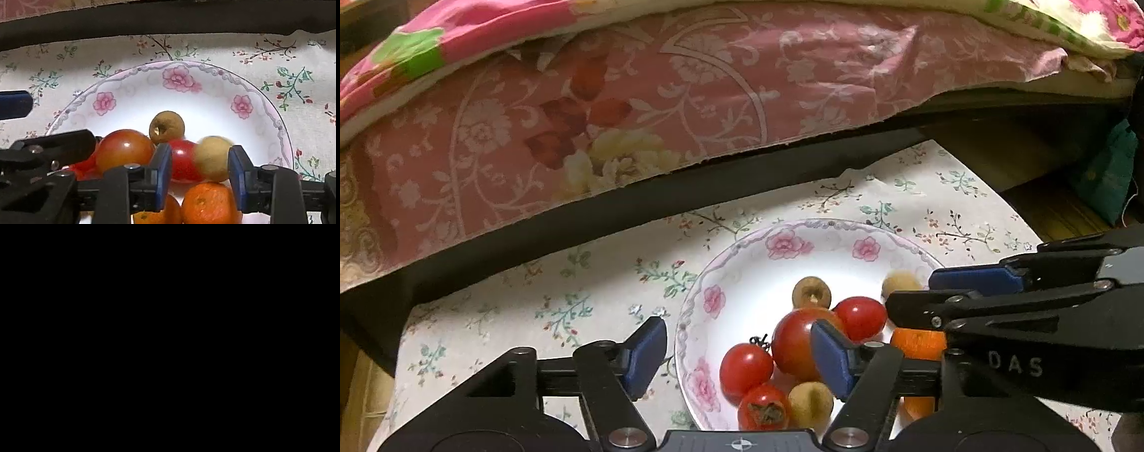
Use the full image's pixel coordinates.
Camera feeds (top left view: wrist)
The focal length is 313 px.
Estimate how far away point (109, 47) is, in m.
0.319
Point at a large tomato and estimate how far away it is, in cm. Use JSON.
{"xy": [125, 151], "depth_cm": 18.5}
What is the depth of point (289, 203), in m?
0.075
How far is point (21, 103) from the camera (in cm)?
16.9
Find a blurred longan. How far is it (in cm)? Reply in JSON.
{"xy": [215, 158], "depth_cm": 17.7}
